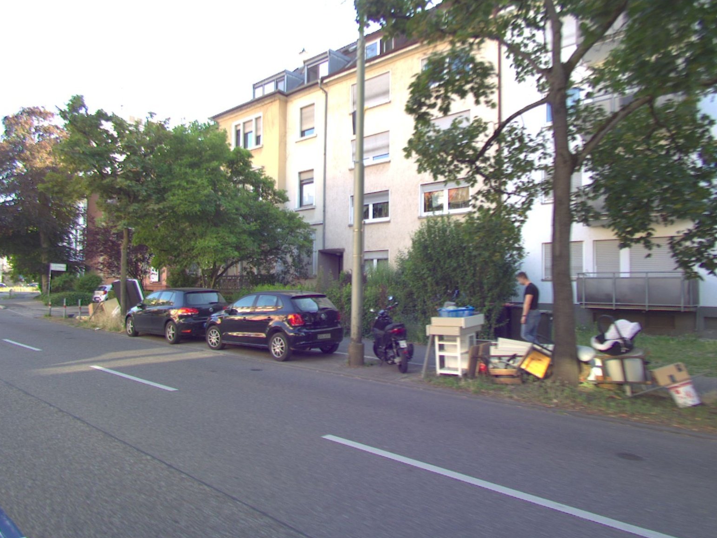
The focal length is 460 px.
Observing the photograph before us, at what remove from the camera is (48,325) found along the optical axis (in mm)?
18352

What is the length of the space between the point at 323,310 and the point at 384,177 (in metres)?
13.0

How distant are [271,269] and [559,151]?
20534mm

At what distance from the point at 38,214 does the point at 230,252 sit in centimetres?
3646

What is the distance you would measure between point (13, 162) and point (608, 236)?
148ft

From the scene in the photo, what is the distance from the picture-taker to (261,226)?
728 inches

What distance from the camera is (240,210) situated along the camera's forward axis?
17.4 metres

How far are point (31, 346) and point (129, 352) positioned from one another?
273cm

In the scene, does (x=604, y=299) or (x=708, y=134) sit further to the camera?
(x=604, y=299)

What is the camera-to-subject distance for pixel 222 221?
1739cm

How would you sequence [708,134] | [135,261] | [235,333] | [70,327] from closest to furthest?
[708,134], [235,333], [70,327], [135,261]

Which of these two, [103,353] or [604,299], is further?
[604,299]

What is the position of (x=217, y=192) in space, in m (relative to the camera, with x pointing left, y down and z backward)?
(5.40, -2.84, -17.57)

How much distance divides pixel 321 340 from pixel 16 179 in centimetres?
4009

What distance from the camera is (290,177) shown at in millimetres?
25985

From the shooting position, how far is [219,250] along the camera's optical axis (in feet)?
53.9

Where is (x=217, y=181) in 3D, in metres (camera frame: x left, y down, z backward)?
(5.34, -3.22, -17.33)

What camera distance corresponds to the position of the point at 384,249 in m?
21.7

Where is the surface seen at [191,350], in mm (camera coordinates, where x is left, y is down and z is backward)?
(4224, 1997, -11602)

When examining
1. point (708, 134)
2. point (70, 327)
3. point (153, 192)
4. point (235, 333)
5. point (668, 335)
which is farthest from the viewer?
point (70, 327)

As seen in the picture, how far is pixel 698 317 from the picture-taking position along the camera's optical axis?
46.4 feet

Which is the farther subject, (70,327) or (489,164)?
(70,327)

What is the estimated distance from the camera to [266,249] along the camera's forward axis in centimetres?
2351
